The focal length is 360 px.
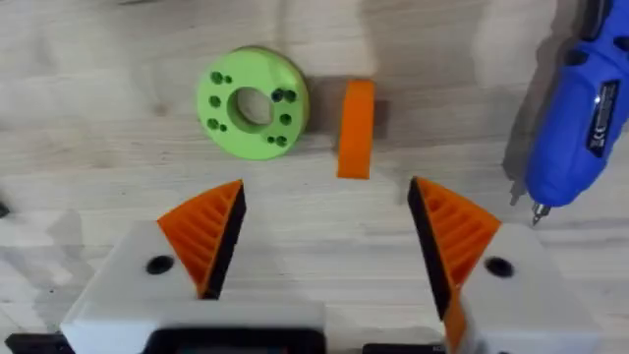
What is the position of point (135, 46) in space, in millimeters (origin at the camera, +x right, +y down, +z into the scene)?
(-149, -102, 291)

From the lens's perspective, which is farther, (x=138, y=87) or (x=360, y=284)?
(x=360, y=284)

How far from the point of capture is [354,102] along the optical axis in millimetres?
238

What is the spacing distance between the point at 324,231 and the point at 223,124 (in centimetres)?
14.0

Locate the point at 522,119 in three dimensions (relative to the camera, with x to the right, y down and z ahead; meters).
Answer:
(0.156, -0.040, 0.275)

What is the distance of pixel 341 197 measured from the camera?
0.329 metres

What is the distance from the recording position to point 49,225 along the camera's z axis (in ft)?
1.303

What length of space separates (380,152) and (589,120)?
142 mm

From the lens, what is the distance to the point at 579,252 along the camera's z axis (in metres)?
0.321

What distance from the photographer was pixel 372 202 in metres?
0.327

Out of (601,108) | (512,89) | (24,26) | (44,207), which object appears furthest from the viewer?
(44,207)

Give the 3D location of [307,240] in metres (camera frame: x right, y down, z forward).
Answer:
(-0.012, 0.068, 0.358)

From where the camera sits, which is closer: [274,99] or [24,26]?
[274,99]

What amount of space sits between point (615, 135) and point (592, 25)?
0.072m

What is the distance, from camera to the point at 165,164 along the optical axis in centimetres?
33.9

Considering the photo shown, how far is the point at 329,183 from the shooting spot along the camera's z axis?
32.4 cm

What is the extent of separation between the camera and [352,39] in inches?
10.47

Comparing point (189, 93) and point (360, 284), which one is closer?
point (189, 93)

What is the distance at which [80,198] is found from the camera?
37.2cm

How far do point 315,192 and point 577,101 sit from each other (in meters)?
0.205

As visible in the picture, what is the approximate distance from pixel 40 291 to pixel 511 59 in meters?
0.574

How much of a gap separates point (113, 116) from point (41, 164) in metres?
0.108

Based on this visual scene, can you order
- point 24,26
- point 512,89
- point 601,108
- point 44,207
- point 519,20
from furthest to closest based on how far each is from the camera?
1. point 44,207
2. point 24,26
3. point 512,89
4. point 519,20
5. point 601,108
